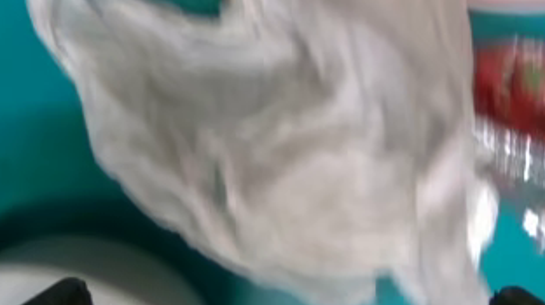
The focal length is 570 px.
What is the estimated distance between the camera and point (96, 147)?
0.540 ft

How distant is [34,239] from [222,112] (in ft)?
0.305

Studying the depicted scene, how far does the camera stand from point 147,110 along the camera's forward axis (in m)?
0.164

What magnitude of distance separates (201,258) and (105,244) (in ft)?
0.113

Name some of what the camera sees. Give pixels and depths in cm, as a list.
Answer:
- napkin [310, 126]: 15.4 cm

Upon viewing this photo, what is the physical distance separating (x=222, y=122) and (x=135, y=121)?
0.025 metres

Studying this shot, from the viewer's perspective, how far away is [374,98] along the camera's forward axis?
0.144m

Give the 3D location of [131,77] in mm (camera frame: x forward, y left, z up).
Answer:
(167, 41, 22)

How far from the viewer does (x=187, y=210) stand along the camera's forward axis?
162 mm

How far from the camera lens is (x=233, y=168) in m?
0.161

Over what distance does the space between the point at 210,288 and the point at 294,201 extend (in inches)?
2.94

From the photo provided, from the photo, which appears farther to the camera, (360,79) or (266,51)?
(266,51)

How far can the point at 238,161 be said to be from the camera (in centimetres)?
16.1

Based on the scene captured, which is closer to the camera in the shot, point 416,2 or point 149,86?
point 416,2

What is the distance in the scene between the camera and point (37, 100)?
0.636 feet

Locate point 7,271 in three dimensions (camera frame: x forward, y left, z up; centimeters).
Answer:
(18.1, 8.1, -3.6)

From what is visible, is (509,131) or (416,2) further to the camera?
(509,131)

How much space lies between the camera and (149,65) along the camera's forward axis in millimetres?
172
